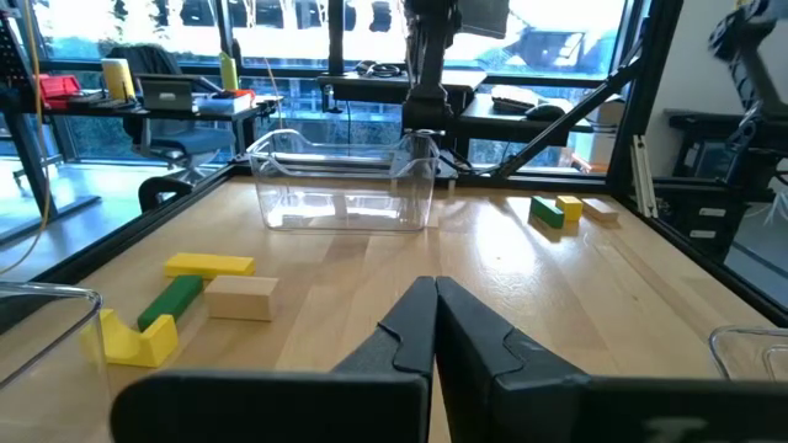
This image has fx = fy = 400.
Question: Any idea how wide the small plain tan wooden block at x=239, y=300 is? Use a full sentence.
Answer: Width-wise, the small plain tan wooden block at x=239, y=300 comes in at 0.039 m.

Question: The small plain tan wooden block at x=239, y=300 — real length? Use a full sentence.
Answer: The length of the small plain tan wooden block at x=239, y=300 is about 0.064 m.

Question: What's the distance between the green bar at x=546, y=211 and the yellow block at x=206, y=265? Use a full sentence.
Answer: The yellow block at x=206, y=265 lies at a distance from the green bar at x=546, y=211 of about 0.487 m.

